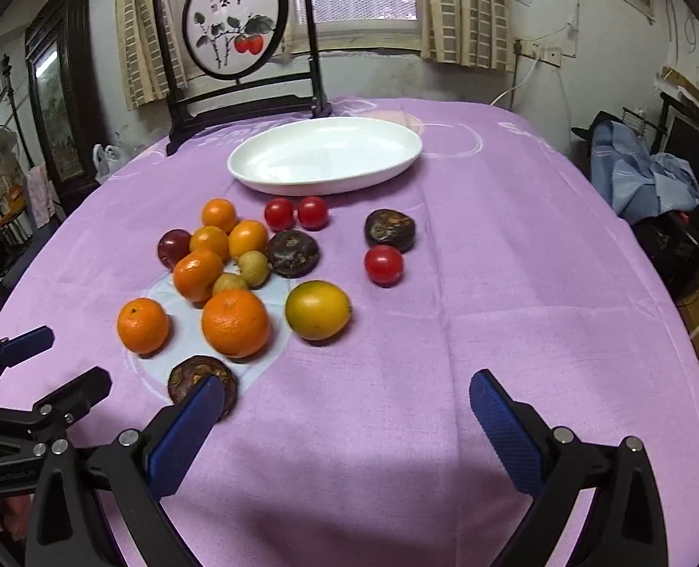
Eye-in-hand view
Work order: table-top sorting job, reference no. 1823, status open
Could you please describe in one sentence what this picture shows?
Two dark gripper arms reach over a table with a purple cloth, on which assorted fruits, some dark wrinkled round items and an empty white oval dish are laid out in a cluttered room.
Which of the two, pixel (377, 153) or pixel (433, 506), is further from the camera?
Pixel (377, 153).
At what distance from the camera does the yellow-green citrus at (317, 309) appear? Report lengths in cm.
About 17.3 cm.
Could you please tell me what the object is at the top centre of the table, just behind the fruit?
A white oval dish
If I drew a straight line from pixel (307, 468) to pixel (457, 343), how long would it be? Report lengths in cm.
About 11.8 cm.
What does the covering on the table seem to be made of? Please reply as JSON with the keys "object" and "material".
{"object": "table covering", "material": "fabric"}
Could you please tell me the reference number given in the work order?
1823
I want to know how far the purple plum at (173, 246) is from the camera. Report lengths in cm.
About 23.4 cm.
